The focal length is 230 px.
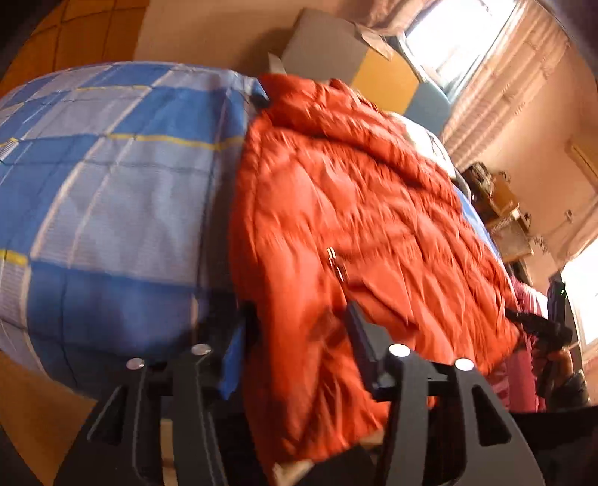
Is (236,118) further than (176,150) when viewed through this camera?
Yes

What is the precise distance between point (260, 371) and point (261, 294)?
0.038 meters

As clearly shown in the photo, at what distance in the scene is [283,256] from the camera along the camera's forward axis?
126 millimetres

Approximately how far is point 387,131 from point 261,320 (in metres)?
0.338

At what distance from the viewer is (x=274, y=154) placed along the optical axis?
7.49 inches

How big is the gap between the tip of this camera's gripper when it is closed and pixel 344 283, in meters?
0.035

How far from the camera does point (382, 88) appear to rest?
37.23 inches

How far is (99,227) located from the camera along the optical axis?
11.7 centimetres

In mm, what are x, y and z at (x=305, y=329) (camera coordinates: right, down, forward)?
(4, 39, 110)

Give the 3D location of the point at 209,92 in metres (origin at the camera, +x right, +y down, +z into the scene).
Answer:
(-0.136, -0.242, 0.276)

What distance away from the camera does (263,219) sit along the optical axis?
0.139 meters

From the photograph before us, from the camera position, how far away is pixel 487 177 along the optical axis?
5.216 feet

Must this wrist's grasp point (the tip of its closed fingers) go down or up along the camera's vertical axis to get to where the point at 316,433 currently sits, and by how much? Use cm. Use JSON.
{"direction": "down", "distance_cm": 4.8}

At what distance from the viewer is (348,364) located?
104 millimetres

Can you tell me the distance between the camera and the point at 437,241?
230 mm

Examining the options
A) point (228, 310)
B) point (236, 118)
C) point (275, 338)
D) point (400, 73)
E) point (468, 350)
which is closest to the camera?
point (275, 338)

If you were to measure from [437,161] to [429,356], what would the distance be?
1.111 meters

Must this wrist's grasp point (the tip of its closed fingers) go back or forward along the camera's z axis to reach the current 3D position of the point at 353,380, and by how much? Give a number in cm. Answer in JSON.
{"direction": "back", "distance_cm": 3.2}

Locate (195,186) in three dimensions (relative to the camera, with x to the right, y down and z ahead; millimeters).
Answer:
(-84, -52, 173)

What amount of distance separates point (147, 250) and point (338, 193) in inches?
6.24

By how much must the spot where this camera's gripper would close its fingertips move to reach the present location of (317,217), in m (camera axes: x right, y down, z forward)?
(0.015, -0.058, 0.036)

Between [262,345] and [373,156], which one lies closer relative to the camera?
[262,345]

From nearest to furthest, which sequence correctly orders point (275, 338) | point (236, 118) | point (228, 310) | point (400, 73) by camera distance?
point (275, 338) → point (228, 310) → point (236, 118) → point (400, 73)

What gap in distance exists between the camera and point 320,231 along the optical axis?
0.161 metres

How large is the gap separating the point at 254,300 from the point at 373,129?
28.3 cm

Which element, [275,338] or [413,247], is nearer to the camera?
[275,338]

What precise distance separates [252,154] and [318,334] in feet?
0.500
